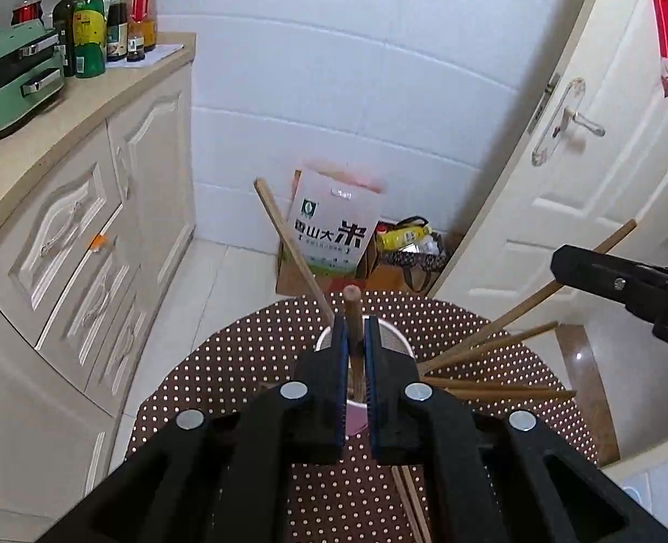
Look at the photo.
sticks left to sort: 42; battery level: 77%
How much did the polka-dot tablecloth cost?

Can't tell from the photo

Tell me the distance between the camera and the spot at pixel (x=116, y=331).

0.733 m

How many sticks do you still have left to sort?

42 sticks

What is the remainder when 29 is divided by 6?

The remainder is 5, since 6 times 4 is 24.

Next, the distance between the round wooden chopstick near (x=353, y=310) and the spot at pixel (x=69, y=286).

0.654 m

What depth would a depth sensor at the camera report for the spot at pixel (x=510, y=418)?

0.064 m

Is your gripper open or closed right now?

Nearly closed, around a stick

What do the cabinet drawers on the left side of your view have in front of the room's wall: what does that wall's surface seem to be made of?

The wall seems to be covered in pale ceramic tiles.

